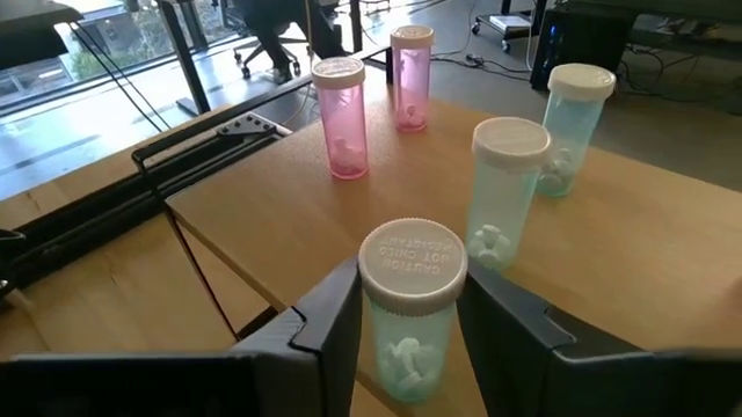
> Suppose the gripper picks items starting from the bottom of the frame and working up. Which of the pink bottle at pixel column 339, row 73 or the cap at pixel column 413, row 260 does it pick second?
the pink bottle
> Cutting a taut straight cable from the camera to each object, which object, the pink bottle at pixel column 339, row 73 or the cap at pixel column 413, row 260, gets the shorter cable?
the cap
